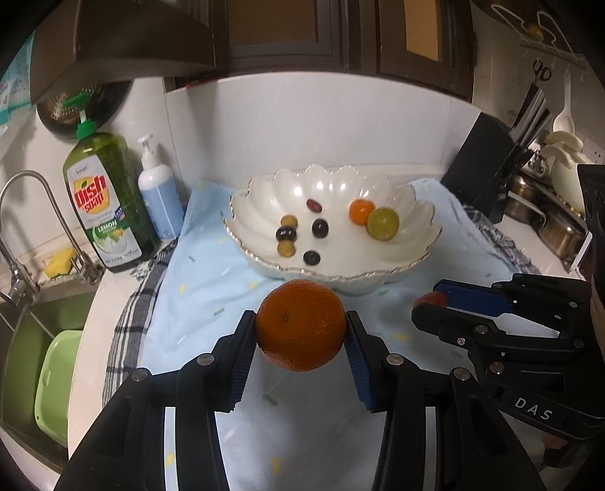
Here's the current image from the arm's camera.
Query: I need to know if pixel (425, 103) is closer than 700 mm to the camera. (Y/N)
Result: Y
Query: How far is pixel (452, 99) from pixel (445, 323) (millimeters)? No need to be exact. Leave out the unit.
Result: 556
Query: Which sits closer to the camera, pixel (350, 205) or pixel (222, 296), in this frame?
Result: pixel (222, 296)
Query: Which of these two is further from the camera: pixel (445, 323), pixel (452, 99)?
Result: pixel (452, 99)
